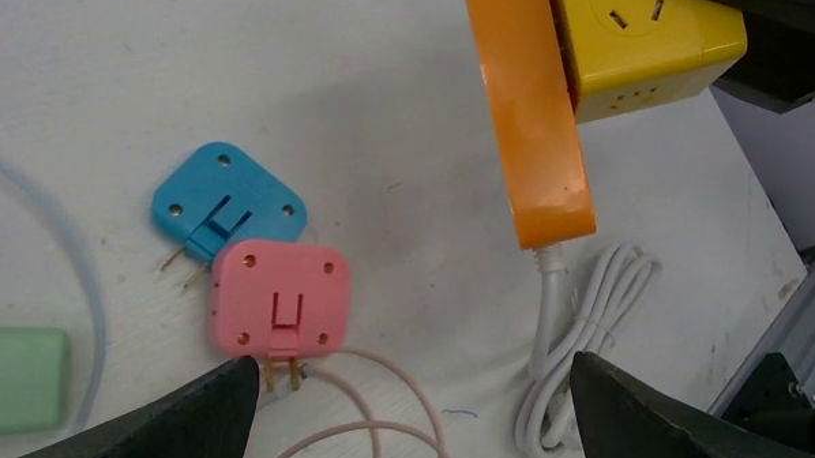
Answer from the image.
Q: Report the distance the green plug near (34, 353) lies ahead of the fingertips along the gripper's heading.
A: Something like 0.032 metres.
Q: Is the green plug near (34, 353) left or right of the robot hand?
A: Going by the photo, left.
